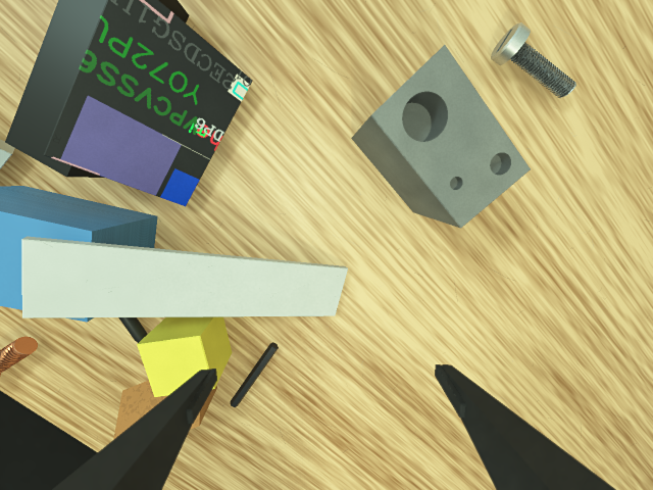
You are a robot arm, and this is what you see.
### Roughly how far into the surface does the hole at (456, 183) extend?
0.5 cm

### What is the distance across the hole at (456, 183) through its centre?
0.7 cm

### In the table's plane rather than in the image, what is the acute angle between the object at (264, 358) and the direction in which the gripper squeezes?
55°

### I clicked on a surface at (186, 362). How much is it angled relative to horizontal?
0°

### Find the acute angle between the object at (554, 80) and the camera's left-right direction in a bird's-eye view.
31°

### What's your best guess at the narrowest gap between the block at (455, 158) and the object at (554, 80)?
6.0 cm

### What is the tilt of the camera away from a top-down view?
14°

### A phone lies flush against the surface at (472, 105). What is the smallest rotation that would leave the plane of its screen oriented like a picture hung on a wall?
90°

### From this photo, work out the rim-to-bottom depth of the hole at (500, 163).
0.8 cm

